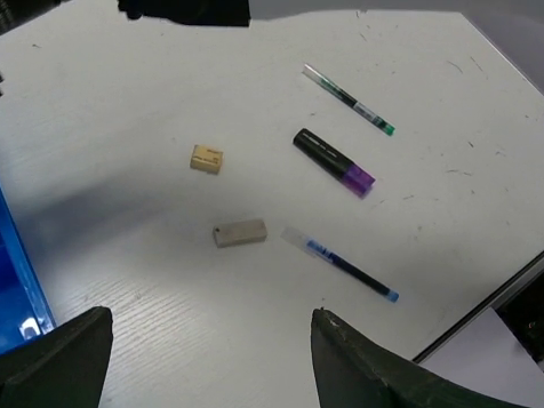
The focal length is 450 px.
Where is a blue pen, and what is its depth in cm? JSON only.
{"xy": [292, 234], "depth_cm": 48.4}
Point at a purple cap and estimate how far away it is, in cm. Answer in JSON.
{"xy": [357, 180], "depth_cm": 51.0}
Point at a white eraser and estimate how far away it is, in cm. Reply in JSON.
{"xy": [246, 231], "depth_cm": 46.7}
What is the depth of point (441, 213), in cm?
53.3
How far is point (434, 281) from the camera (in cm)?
49.7
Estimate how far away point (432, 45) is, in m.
0.640
